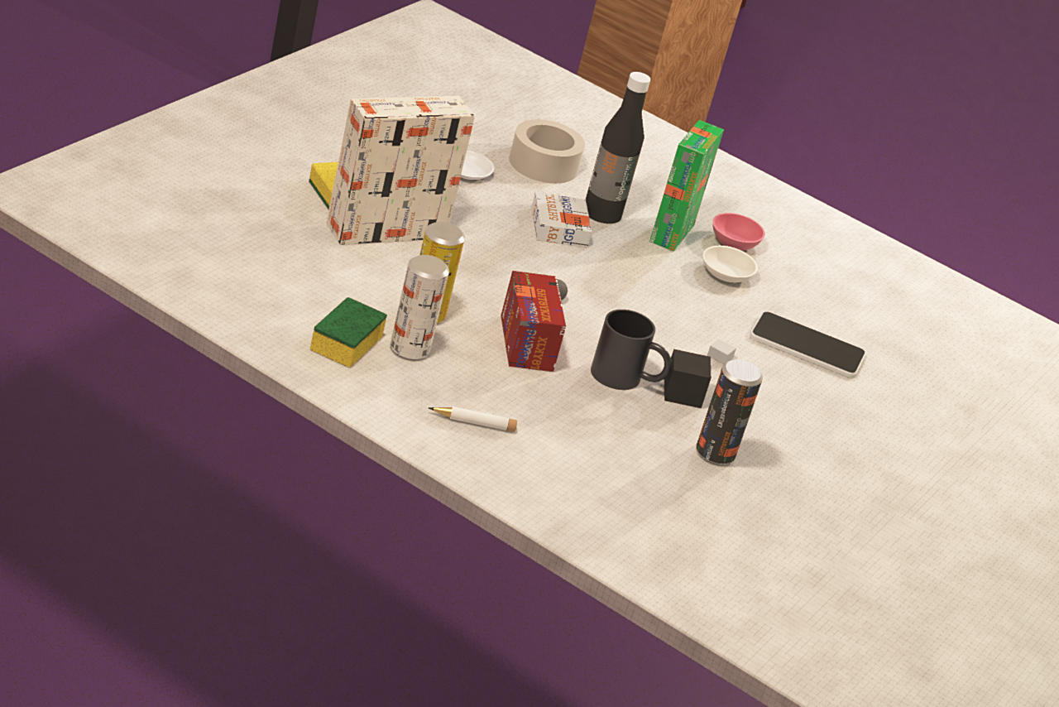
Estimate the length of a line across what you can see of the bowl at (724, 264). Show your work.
Actual size ~ 7.7 cm
Edge pixels: (704, 264), (756, 264)
Apparent size = 756 - 704 = 52 px
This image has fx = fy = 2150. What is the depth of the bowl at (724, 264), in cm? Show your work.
Depth = focal length * actual size / apparent size = 2150 * 7.7 / 52 = 318.4 cm
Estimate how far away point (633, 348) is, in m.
2.800
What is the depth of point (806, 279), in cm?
318.1
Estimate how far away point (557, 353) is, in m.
2.819
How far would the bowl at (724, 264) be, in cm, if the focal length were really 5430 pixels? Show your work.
Depth = focal length * actual size / apparent size = 5430 * 7.7 / 52 = 804.1 cm
